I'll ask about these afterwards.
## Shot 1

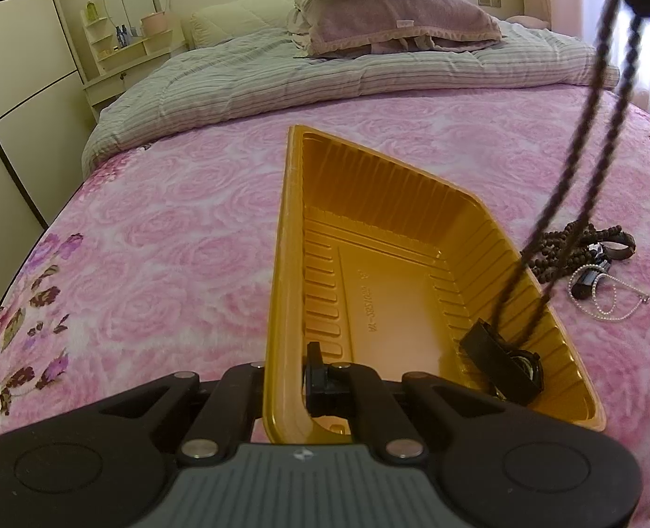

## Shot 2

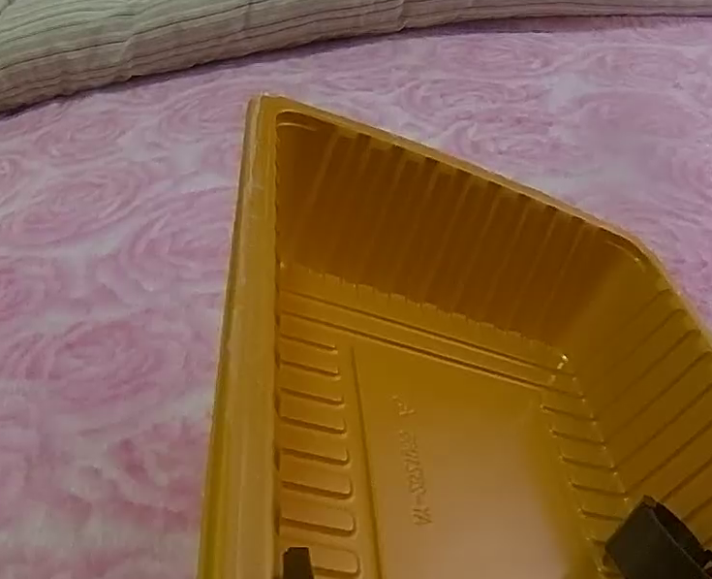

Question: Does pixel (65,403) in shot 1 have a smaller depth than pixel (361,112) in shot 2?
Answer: Yes

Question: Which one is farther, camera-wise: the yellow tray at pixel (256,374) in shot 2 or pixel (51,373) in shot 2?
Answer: pixel (51,373) in shot 2

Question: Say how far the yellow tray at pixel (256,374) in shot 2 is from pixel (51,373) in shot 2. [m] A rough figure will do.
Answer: 0.25

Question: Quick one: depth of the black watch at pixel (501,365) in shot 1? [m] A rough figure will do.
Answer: 0.21

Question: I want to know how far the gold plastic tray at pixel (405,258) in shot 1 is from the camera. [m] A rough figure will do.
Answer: 0.32

